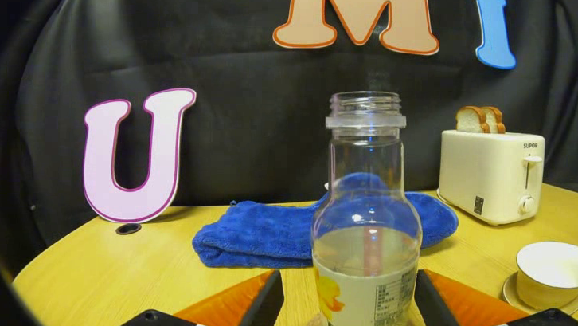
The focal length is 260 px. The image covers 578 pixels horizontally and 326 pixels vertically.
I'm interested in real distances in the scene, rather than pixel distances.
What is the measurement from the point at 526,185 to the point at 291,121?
1.624 ft

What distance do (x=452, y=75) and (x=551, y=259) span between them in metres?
0.566

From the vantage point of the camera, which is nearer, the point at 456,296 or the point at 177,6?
the point at 456,296

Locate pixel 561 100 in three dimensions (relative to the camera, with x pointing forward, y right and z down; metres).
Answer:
(0.462, 0.897, -0.259)

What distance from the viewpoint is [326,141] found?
56.8 cm

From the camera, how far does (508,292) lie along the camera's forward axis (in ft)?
0.473

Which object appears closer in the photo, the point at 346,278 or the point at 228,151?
the point at 346,278

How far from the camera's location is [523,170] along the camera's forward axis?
0.290 metres

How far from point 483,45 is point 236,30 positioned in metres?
0.645

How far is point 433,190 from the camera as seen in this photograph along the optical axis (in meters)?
0.585

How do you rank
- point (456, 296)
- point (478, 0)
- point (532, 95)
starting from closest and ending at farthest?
point (456, 296) < point (478, 0) < point (532, 95)

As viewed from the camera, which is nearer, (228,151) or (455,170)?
(455,170)

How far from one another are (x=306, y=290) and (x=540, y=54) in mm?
998

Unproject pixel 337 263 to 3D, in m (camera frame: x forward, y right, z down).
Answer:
(0.110, 0.021, 0.054)

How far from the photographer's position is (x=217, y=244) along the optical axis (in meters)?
0.309

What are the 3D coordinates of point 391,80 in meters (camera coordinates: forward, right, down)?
(0.520, 0.224, -0.218)

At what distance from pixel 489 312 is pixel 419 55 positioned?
0.612 m

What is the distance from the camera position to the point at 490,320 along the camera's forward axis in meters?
0.061

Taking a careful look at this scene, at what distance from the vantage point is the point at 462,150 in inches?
16.55

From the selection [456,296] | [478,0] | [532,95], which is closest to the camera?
[456,296]

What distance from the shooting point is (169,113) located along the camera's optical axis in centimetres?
54.3

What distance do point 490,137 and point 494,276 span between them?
26.5 cm

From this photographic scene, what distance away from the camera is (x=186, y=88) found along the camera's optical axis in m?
0.542
